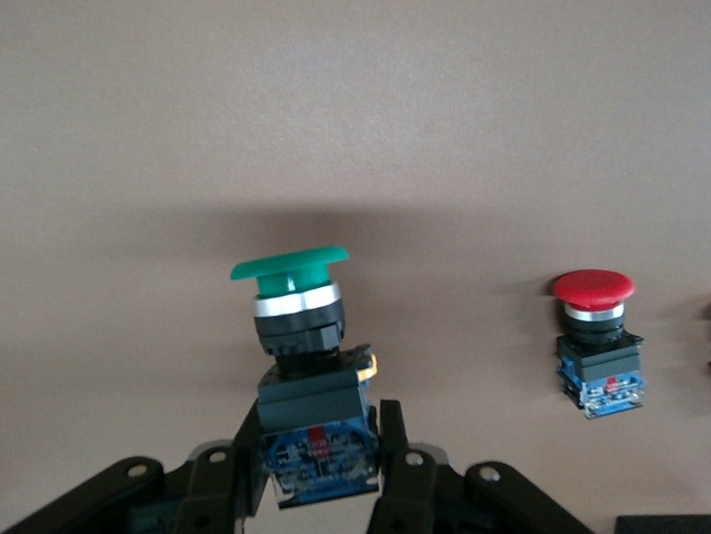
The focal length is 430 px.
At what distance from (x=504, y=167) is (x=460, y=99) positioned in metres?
0.044

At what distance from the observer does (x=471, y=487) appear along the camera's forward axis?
0.106 metres

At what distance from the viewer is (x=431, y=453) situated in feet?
0.410

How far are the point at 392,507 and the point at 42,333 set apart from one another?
247 millimetres

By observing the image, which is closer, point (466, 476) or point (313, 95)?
point (466, 476)

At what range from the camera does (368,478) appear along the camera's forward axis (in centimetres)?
13.3

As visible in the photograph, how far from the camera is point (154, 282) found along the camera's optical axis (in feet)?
0.797

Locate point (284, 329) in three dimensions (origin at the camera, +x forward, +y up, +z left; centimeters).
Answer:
(13.6, -1.9, 2.3)

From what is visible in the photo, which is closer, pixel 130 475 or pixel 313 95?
pixel 130 475

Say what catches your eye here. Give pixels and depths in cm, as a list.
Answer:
- green-capped button (290,268): 13.7 cm
- red-capped button (596,288): 22.8 cm

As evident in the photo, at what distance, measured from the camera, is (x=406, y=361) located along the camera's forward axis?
25.9cm

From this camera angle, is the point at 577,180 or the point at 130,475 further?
the point at 577,180

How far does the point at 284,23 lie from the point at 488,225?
15.0 cm

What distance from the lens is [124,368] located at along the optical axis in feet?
0.834

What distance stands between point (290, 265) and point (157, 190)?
0.135 metres

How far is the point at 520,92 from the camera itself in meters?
0.226

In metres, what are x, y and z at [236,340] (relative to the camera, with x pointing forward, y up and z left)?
(0.253, -0.042, 0.072)

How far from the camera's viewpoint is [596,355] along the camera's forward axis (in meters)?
0.232
